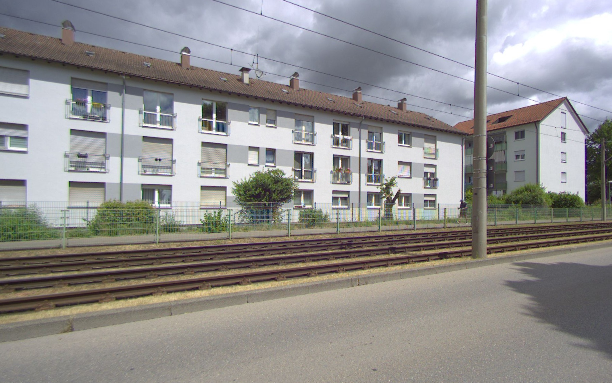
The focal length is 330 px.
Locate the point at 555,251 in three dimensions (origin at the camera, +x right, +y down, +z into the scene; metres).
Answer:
(7.15, 1.64, 9.18)

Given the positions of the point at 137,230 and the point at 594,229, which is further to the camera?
the point at 594,229

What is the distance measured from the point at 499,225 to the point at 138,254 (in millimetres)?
18654

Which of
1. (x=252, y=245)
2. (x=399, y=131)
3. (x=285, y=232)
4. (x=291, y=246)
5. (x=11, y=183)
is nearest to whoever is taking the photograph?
(x=291, y=246)

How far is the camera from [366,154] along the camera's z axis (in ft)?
90.9

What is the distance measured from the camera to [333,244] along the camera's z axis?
36.5 feet

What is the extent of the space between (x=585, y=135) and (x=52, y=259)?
71.3 m

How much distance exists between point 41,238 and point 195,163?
35.0ft

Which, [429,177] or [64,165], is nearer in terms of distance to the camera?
[64,165]

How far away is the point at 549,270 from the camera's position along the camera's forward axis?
681cm

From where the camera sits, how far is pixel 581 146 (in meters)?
54.4

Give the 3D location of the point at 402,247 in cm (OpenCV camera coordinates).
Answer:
(315, 175, 1049)

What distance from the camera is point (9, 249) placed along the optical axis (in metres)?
9.24

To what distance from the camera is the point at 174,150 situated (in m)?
20.6

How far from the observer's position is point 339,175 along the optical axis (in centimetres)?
2654

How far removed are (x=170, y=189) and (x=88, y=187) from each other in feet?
14.0

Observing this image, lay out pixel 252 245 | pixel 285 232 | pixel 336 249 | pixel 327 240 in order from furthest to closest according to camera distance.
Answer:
pixel 285 232, pixel 327 240, pixel 252 245, pixel 336 249

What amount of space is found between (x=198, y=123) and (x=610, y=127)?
65586 mm

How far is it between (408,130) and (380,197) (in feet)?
22.8

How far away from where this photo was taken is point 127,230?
1294 cm

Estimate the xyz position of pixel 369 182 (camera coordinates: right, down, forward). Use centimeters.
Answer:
(549, -78, 2790)

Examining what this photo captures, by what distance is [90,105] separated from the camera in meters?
19.0

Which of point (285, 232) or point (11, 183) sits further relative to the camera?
point (11, 183)
